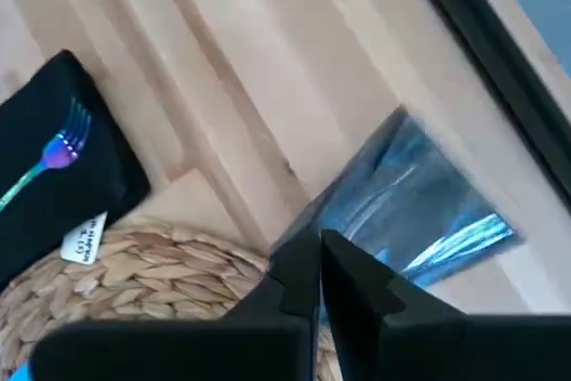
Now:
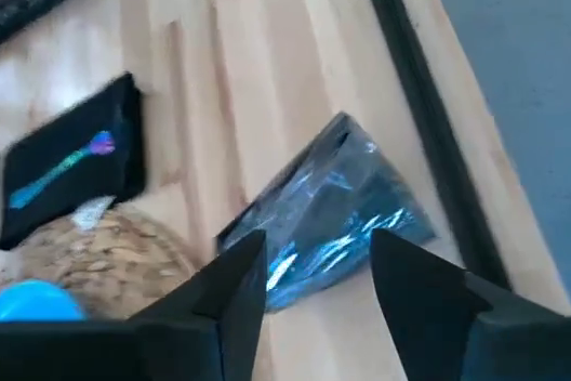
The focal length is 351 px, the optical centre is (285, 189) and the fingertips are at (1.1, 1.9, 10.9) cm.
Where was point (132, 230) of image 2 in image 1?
[157, 242]
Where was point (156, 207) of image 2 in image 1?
[176, 207]
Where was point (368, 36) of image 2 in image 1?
out of view
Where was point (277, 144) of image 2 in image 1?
[309, 101]
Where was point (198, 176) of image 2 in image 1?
[219, 157]
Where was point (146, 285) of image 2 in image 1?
[208, 295]
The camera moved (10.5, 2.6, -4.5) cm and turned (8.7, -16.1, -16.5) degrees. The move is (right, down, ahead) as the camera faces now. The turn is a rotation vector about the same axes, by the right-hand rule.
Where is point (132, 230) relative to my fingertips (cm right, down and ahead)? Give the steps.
Same point in image 1: (157, 242)
Lens distortion: small
Without the rotation = (157, 242) rotated by (-8.7, 16.1, 16.5) degrees = (241, 269)
Parallax in x = 241 - 132 = 109 px
Pixels from centre = 241 - 285 = -44 px
Depth = (focal length · move right - pixels from centre · move ahead) / parallax = (351 · 10.5 - (-44) · (-4.5)) / 109 = (3685.5 - 198) / 109 = 3487.5 / 109 = 32.0 cm
Right of the camera = (x - centre x) · depth / focal length = (132 - 285) · 32.0 / 351 = -13.9 cm
Down from the camera = (y - centre y) · depth / focal length = (230 - 189) · 32.0 / 351 = 3.7 cm
From the fingertips = (right, down, depth) - fingertips = (-13.9, 3.7, 32.0) - (1.1, 1.9, 10.9) = (-15.0, 1.8, 21.1) cm
Would the fingertips close on that exact spot? no
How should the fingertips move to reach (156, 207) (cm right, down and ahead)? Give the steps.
Same point in image 1: (176, 207)
Lens distortion: small
Without the rotation = (176, 207) rotated by (-8.7, 16.1, 16.5) degrees = (268, 242)
Parallax in x = 268 - 156 = 112 px
Pixels from centre = 268 - 285 = -17 px
Depth = (focal length · move right - pixels from centre · move ahead) / parallax = (351 · 10.5 - (-17) · (-4.5)) / 112 = (3685.5 - 76.5) / 112 = 3609 / 112 = 32.2 cm
Right of the camera = (x - centre x) · depth / focal length = (156 - 285) · 32.2 / 351 = -11.8 cm
Down from the camera = (y - centre y) · depth / focal length = (207 - 189) · 32.2 / 351 = 1.7 cm
From the fingertips = (right, down, depth) - fingertips = (-11.8, 1.7, 32.2) - (1.1, 1.9, 10.9) = (-12.9, -0.2, 21.3) cm
Would the fingertips close on that exact spot? no
